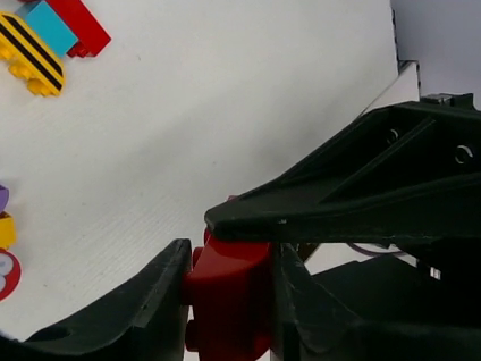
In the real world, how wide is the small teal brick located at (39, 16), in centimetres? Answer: Approx. 1.8 centimetres
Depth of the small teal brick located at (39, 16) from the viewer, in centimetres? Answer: Approx. 27.4 centimetres
